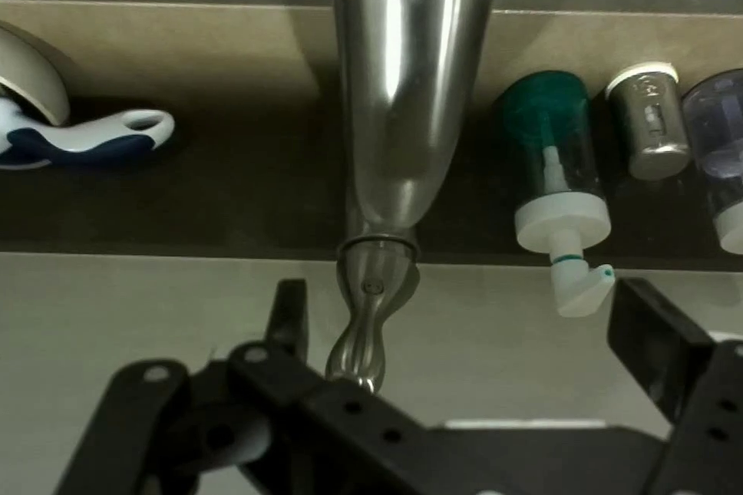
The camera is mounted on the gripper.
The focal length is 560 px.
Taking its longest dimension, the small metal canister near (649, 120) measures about 7.9cm.
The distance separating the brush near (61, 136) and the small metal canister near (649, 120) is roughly 39.7cm.
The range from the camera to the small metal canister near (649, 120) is 36.9cm.
